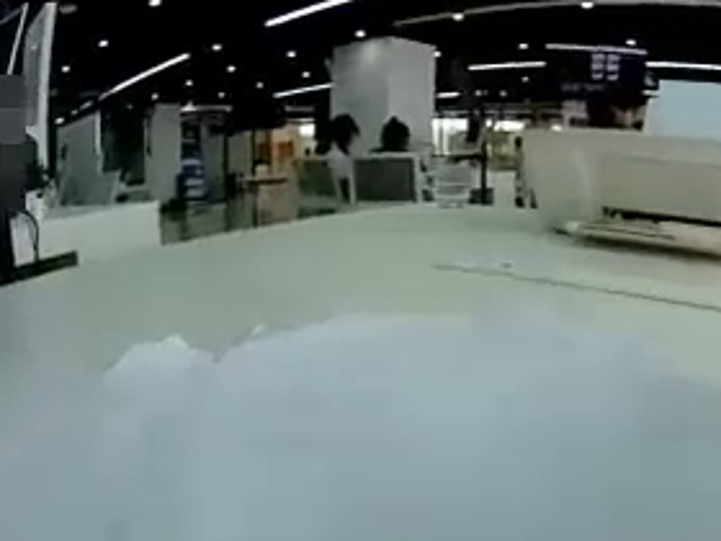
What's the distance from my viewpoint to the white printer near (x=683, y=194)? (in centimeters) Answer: 61.7 centimeters
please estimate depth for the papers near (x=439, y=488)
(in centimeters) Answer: 16.0 centimeters
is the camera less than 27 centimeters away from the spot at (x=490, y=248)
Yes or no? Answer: no
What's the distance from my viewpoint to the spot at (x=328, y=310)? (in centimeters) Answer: 37.9 centimeters
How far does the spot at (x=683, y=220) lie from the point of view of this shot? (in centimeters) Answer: 63.6 centimeters
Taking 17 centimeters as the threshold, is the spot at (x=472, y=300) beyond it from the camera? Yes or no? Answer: yes
